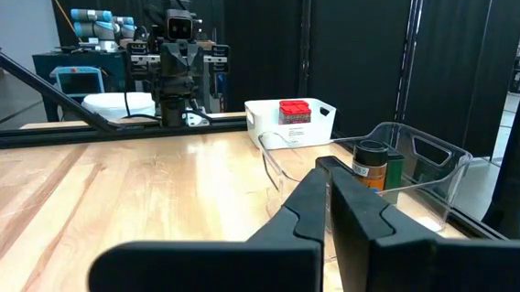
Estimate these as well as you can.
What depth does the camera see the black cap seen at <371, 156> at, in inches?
14.6 inches from the camera.
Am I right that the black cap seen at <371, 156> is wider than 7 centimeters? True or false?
False
